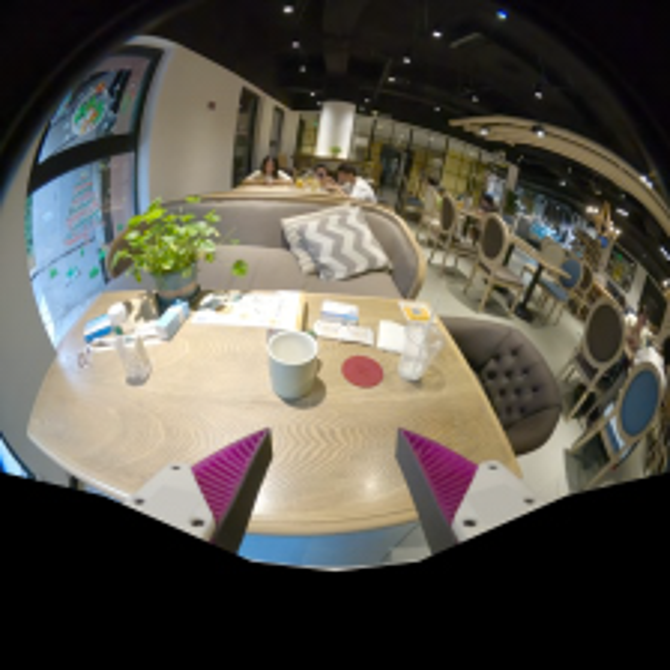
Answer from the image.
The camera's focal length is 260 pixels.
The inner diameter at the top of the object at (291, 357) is 0.076 m.
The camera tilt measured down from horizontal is 39 degrees.
